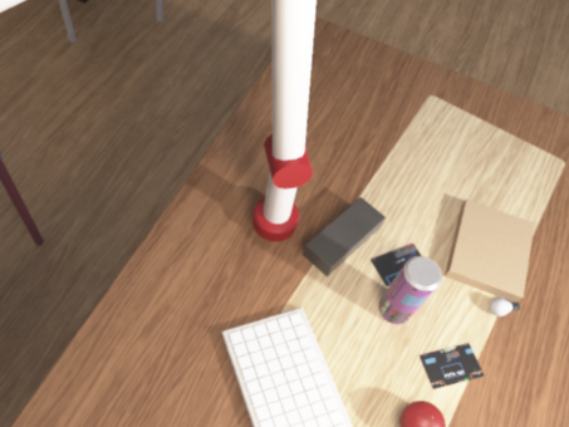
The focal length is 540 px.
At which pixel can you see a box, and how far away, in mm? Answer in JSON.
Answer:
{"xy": [490, 251], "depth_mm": 911}

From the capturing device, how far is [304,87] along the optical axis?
634 millimetres

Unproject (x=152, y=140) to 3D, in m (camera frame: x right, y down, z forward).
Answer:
(-0.491, -0.271, 2.004)

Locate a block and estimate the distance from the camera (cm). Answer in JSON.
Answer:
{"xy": [343, 236], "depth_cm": 87.5}

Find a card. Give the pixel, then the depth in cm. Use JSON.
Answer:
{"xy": [451, 366], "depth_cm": 81.6}

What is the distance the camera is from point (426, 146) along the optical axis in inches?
41.46

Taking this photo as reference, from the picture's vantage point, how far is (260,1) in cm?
250.7

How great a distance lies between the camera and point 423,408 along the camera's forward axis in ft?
2.37

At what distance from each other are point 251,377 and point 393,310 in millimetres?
232

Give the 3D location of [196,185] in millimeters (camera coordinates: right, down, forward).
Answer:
(-154, -48, 938)

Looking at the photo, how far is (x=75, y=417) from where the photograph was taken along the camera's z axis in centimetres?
70.4

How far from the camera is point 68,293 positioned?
1637 mm

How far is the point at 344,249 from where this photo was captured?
0.86m

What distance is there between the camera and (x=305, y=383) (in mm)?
755

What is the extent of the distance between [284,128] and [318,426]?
40.2cm

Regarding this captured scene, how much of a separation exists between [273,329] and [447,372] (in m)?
0.27
